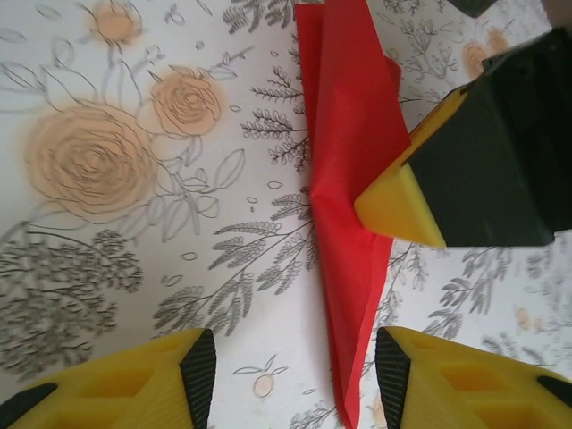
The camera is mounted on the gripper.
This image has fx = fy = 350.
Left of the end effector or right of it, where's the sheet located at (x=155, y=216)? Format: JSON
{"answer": "left"}

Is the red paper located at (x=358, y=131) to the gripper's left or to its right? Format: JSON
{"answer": "right"}

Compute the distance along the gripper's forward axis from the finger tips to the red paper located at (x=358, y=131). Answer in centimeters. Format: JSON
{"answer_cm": 8.1}

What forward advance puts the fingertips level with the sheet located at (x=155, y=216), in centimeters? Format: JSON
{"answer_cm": 4.4}

